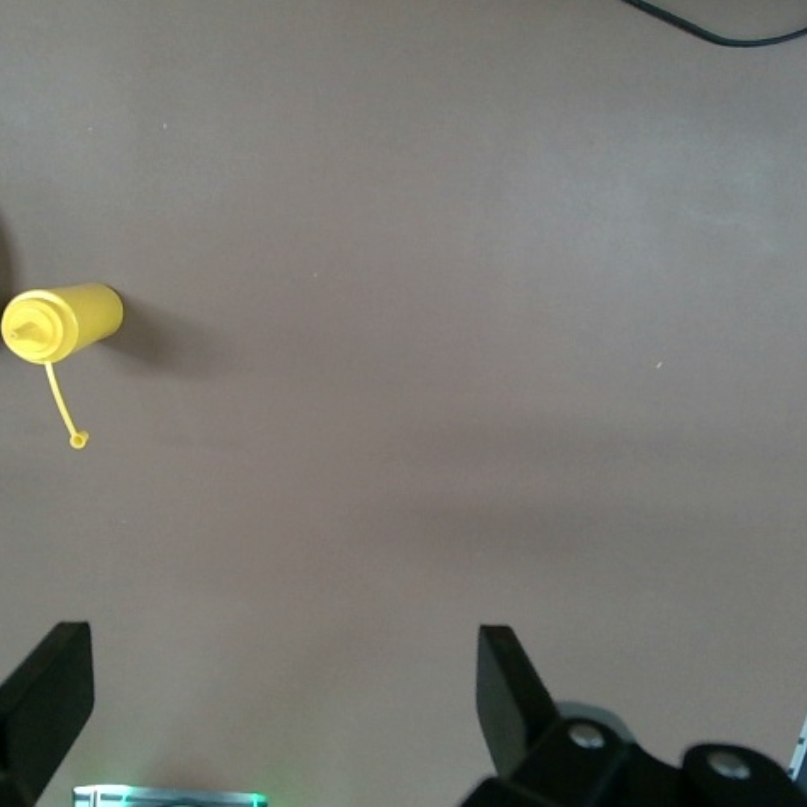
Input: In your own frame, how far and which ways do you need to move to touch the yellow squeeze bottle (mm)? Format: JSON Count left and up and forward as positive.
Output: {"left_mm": 166, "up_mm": 78, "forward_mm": 259}
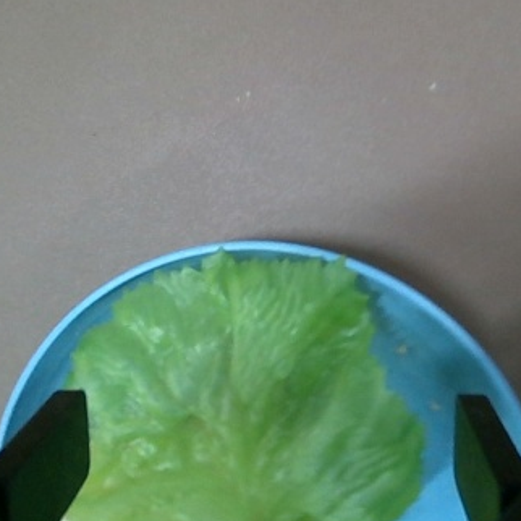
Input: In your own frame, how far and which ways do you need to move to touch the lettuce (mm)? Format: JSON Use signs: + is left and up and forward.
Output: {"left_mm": 11, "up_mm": -31, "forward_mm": 39}
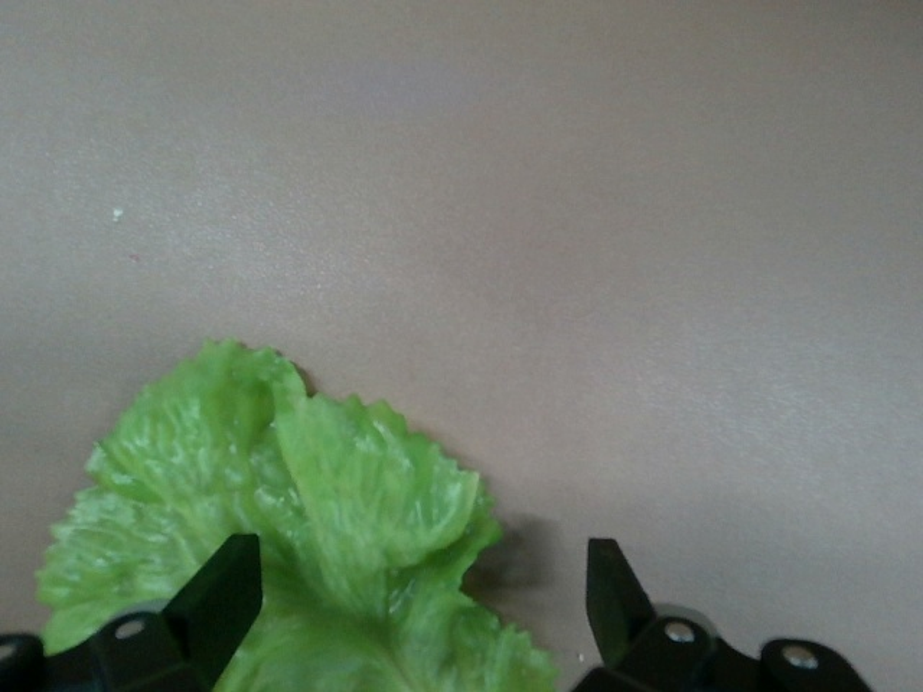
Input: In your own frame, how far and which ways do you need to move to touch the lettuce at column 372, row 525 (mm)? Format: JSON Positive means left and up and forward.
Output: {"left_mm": 13, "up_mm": 18, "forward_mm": -21}
